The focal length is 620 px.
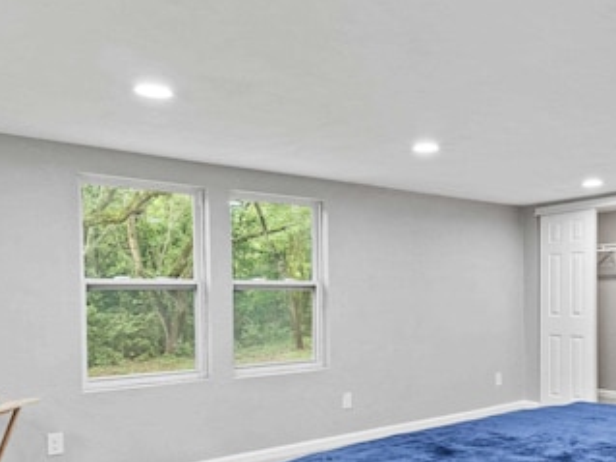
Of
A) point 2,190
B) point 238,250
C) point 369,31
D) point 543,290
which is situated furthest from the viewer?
point 543,290

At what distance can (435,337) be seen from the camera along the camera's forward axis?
5.55 meters

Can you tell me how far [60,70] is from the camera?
9.49 feet

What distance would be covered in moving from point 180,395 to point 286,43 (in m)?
2.67

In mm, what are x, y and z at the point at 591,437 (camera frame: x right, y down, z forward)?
(927, 674, 1855)

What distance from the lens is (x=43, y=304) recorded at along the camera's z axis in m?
3.95

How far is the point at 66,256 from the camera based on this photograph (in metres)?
4.06

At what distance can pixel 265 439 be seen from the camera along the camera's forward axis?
4574 mm

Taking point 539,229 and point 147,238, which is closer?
point 147,238

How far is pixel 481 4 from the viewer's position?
209 cm

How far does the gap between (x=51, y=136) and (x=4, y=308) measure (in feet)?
3.37

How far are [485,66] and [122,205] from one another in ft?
8.74

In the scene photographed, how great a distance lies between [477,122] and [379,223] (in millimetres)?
2044

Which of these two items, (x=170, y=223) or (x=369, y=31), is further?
(x=170, y=223)

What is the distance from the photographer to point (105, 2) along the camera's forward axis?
2.26 metres

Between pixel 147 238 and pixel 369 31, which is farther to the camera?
pixel 147 238

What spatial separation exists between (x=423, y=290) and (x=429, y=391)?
0.93 meters

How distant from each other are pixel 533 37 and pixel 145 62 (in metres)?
1.55

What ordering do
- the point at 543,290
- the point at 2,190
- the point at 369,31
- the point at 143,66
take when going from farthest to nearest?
the point at 543,290 → the point at 2,190 → the point at 143,66 → the point at 369,31

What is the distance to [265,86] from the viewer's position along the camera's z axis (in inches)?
117

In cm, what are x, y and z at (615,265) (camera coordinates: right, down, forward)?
(333, 36, 629)

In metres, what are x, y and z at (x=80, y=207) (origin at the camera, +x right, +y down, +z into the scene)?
(-1.37, -0.12, 4.13)

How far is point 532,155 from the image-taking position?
4.08 metres
